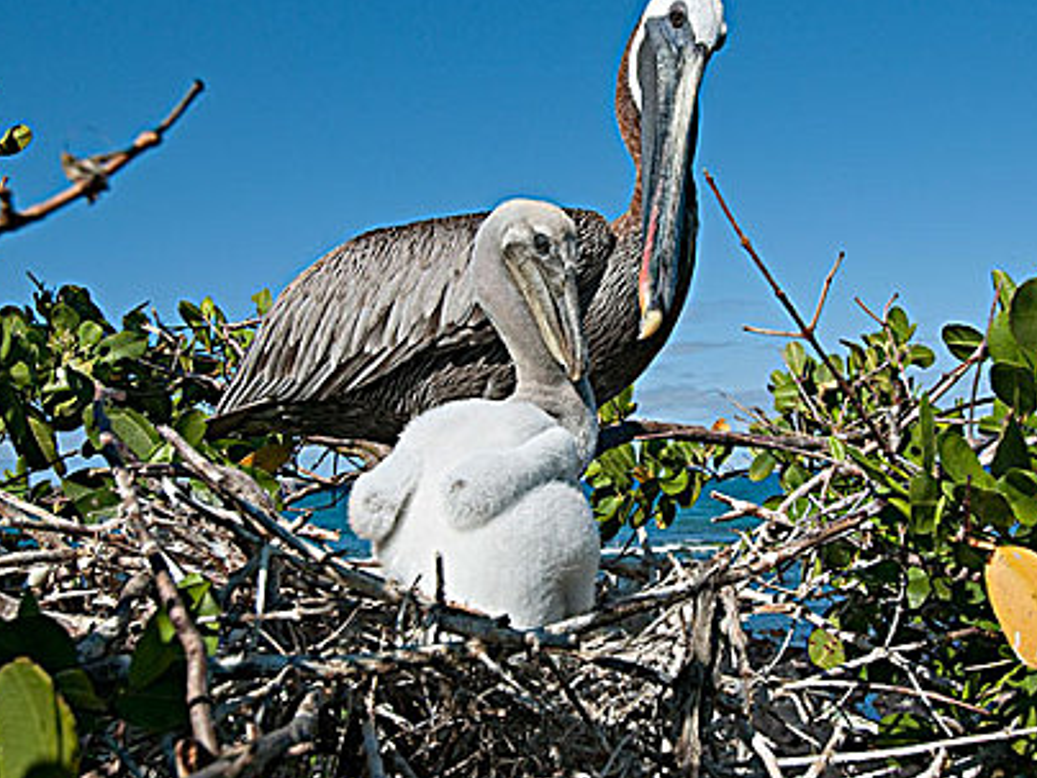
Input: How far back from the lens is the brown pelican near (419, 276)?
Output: 66 inches
